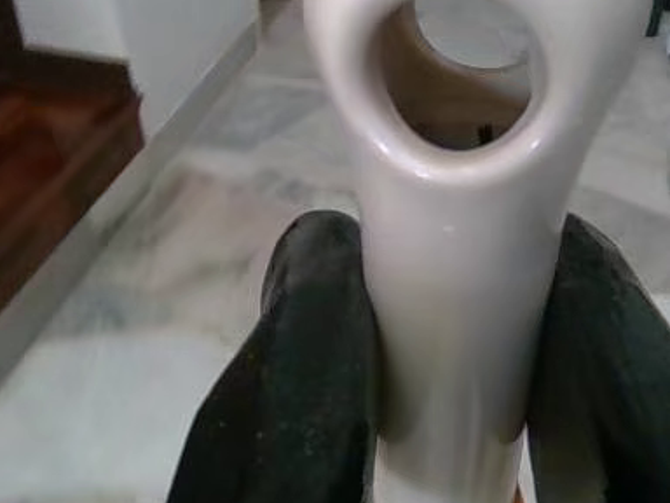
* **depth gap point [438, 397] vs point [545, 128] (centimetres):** 2.1
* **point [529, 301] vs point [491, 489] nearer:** point [529, 301]
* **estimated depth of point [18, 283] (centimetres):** 96.1
